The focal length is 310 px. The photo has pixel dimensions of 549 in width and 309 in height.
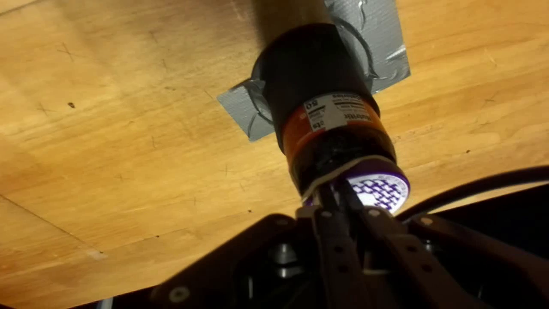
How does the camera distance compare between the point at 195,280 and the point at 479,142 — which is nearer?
the point at 195,280

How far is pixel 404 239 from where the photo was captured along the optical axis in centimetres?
10.4

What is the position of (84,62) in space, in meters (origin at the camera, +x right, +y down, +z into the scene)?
(-0.146, -0.072, 0.240)

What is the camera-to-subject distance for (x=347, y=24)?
247 mm

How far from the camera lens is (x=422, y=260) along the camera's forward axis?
0.306 feet

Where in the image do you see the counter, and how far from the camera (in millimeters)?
(107,150), 311 millimeters

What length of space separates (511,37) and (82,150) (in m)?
0.42

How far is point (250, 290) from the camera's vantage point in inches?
4.14

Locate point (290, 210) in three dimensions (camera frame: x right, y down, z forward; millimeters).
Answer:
(21, 76, 449)

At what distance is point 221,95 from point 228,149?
72mm

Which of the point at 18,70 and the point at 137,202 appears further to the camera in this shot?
the point at 137,202

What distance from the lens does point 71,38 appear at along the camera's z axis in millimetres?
226

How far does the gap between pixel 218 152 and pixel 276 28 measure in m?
0.15

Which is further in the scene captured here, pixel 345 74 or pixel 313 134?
pixel 345 74

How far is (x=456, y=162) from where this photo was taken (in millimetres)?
424

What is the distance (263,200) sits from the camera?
0.42 metres

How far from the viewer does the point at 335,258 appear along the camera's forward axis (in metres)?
0.09

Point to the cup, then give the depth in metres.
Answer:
(326, 113), 0.197 metres

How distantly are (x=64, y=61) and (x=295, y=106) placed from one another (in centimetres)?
17.9

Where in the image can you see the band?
[342, 169]
